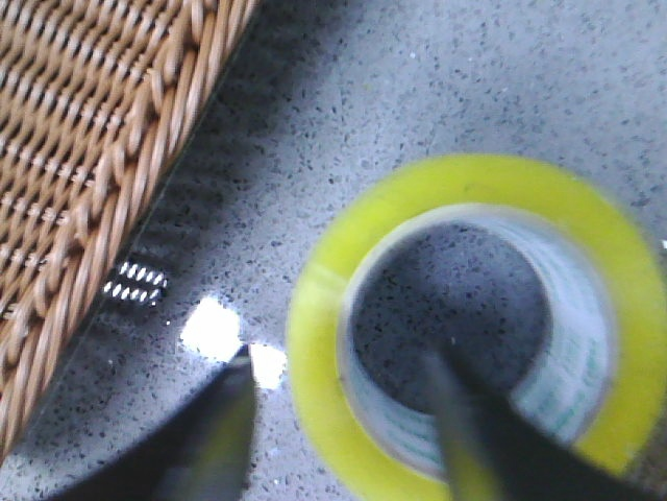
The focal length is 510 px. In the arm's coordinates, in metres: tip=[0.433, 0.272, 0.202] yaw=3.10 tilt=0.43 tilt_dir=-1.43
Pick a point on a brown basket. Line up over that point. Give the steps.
Brown basket: at (107, 82)
Going straight down, the gripper lands at: (347, 357)
Error right in the image ≈ -0.085 m
Error up in the image ≈ 0.095 m
Image right, in the arm's axes = (cos(yaw), sin(yaw)) = (cos(3.10), sin(3.10)) = (-0.999, 0.042)
Image up, in the arm's axes = (-sin(yaw), cos(yaw)) = (-0.042, -0.999)
Move = error right · image right + error up · image up = -0.085 · (-0.999, 0.042) + 0.095 · (-0.042, -0.999) = (0.081, -0.098) m
New position = tip + move = (0.433, 0.272) + (0.081, -0.098) = (0.514, 0.174) m
Length of the move = √(0.081² + (-0.098)²) = 0.127 m
Already lined up (within 0.02 m)? 0.127 ≥ 0.02, so no
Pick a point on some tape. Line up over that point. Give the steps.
Tape: at (517, 197)
Going straight down, the gripper lands at: (347, 357)
Error right in the image ≈ 0.049 m
Error up in the image ≈ 0.044 m
Image right, in the arm's axes = (cos(yaw), sin(yaw)) = (cos(3.10), sin(3.10)) = (-0.999, 0.042)
Image up, in the arm's axes = (-sin(yaw), cos(yaw)) = (-0.042, -0.999)
Move = error right · image right + error up · image up = 0.049 · (-0.999, 0.042) + 0.044 · (-0.042, -0.999) = (-0.051, -0.042) m
New position = tip + move = (0.433, 0.272) + (-0.051, -0.042) = (0.382, 0.230) m
Length of the move = √((-0.051)² + (-0.042)²) = 0.066 m
Already lined up (within 0.02 m)? 0.066 ≥ 0.02, so no
